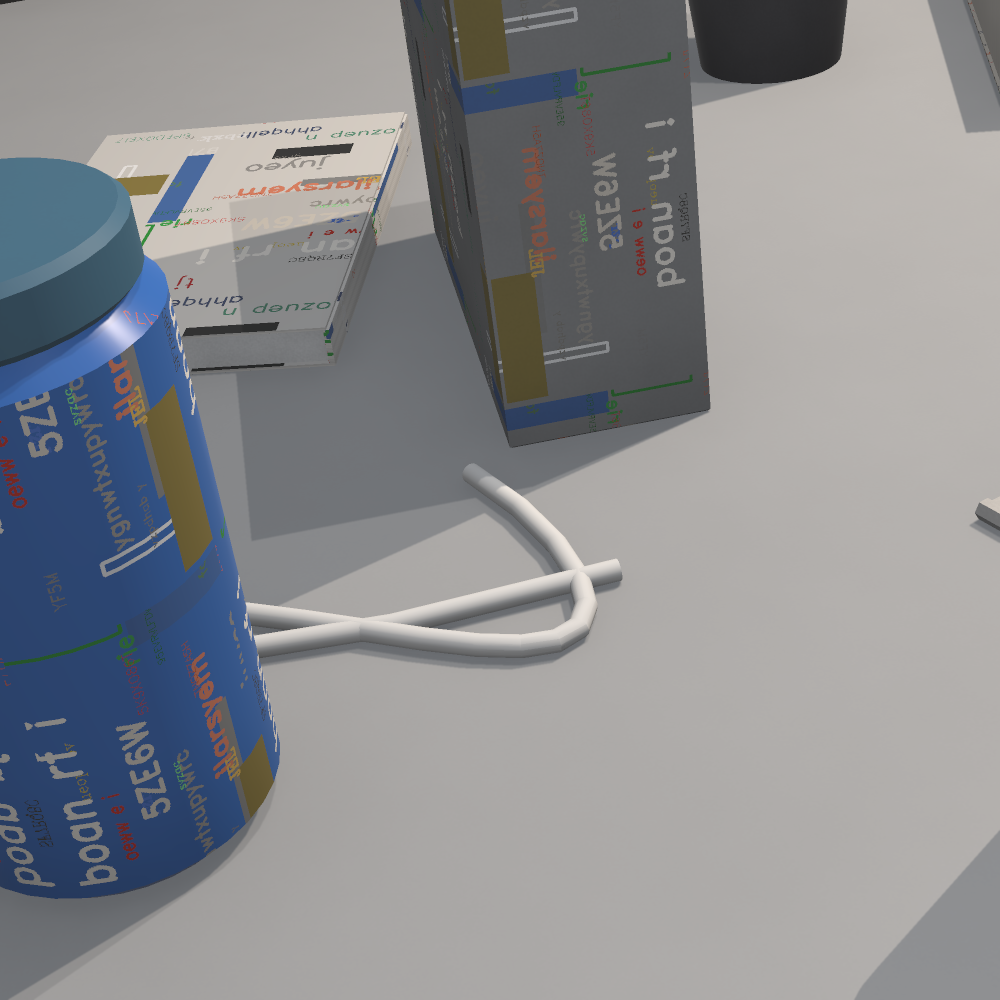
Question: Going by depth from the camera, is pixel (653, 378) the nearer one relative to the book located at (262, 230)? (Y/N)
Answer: Y.

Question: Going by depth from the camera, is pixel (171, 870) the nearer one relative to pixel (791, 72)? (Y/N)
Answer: Y.

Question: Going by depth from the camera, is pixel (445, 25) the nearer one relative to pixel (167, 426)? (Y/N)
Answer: N.

